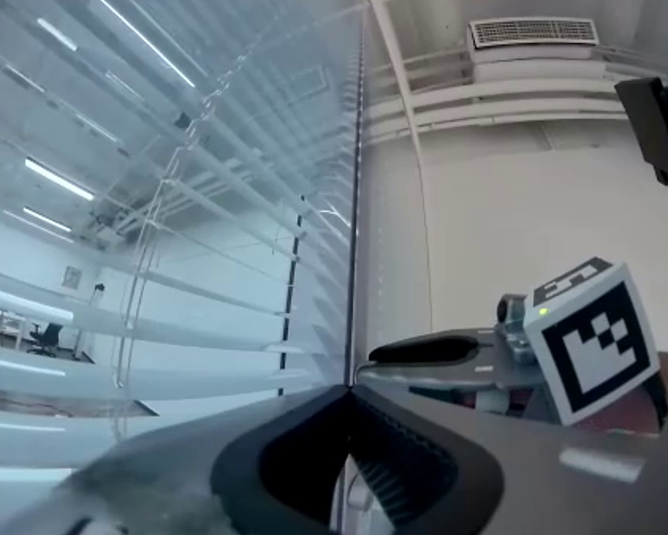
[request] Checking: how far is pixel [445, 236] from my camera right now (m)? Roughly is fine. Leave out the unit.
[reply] 1.6
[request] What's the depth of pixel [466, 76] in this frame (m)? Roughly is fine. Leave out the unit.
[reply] 1.5
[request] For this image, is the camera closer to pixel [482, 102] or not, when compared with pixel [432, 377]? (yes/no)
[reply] No.
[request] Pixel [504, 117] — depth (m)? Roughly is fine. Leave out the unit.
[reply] 1.4
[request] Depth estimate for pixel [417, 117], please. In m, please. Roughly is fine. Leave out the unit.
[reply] 1.5
